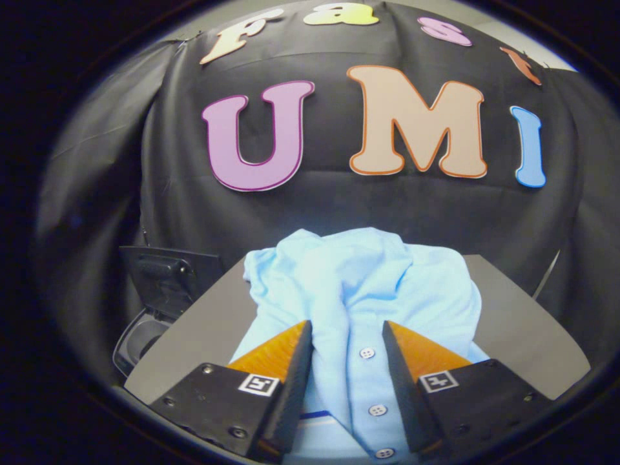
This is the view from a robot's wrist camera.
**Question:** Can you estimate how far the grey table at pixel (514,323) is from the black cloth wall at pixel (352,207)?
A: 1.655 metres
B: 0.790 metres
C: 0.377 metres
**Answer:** C

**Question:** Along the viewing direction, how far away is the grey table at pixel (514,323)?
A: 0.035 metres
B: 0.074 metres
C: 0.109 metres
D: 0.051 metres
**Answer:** C

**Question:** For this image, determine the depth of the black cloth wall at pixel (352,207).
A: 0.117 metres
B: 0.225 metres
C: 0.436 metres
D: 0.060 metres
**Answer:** C

